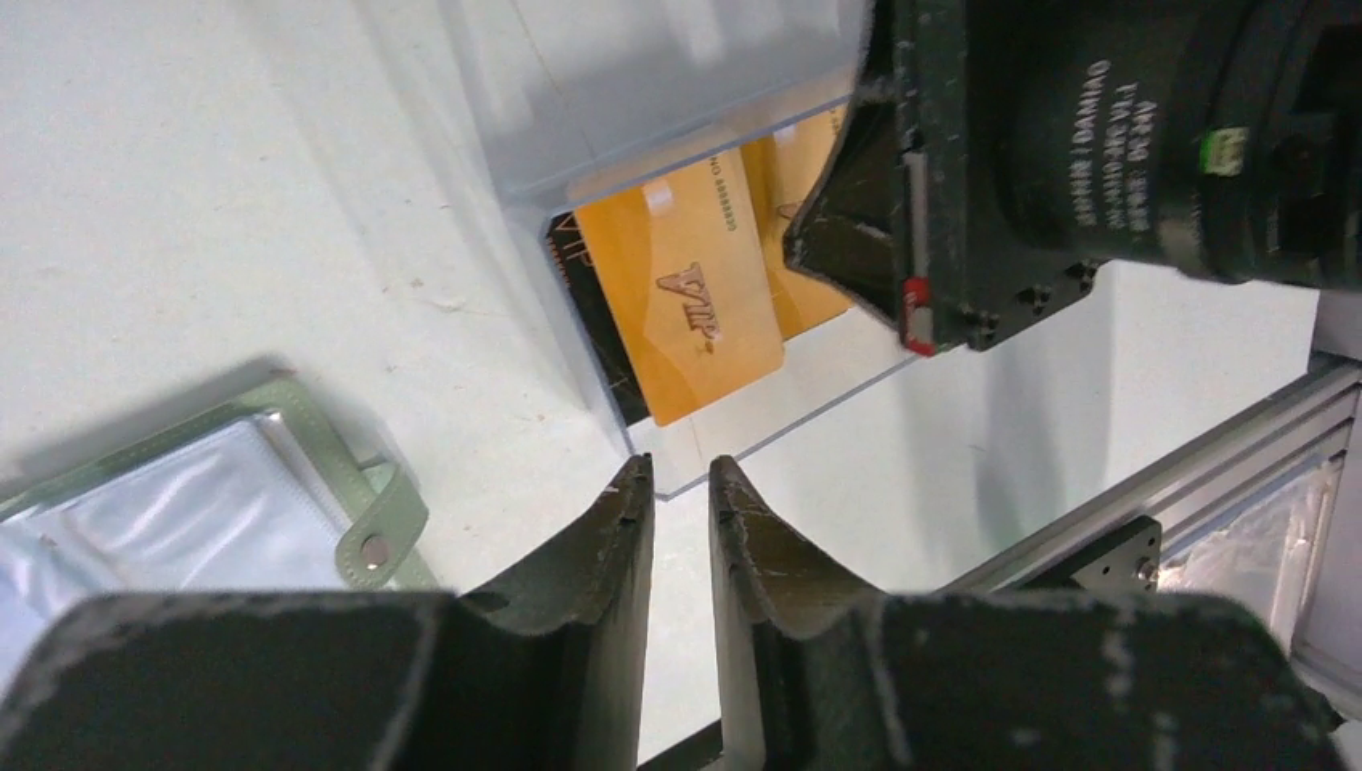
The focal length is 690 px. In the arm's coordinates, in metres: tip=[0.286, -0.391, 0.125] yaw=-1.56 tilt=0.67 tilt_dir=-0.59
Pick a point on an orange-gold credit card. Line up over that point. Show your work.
Orange-gold credit card: at (673, 241)
Where the gripper would land: (552, 344)
Error right in the image ≈ 0.036 m
Error up in the image ≈ 0.038 m
Image right, in the arm's axes = (cos(yaw), sin(yaw)) = (cos(-1.56), sin(-1.56)) = (0.011, -1.000)
Image up, in the arm's axes = (-sin(yaw), cos(yaw)) = (1.000, 0.011)
Move = error right × image right + error up × image up = 0.036 × (0.011, -1.000) + 0.038 × (1.000, 0.011) = (0.038, -0.036) m
Target = tip + move = (0.286, -0.391) + (0.038, -0.036) = (0.324, -0.427) m
Length of the move = √(0.038² + (-0.036)²) = 0.052 m
Already lined up (within 0.02 m)? 0.052 ≥ 0.02, so no
